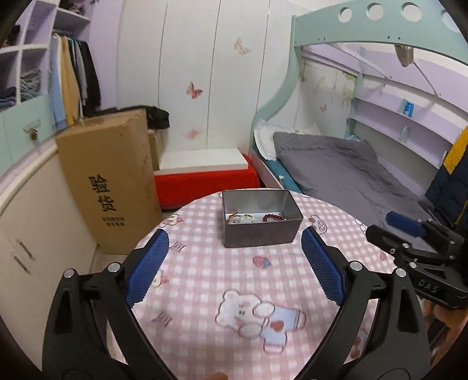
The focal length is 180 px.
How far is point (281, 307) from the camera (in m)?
0.22
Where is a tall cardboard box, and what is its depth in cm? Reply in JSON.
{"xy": [108, 187], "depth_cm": 71.3}
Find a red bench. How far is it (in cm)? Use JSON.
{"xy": [204, 181], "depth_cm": 124.0}
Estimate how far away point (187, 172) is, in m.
1.22
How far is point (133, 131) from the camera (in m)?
0.68
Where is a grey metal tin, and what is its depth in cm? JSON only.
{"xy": [260, 233], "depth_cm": 30.7}
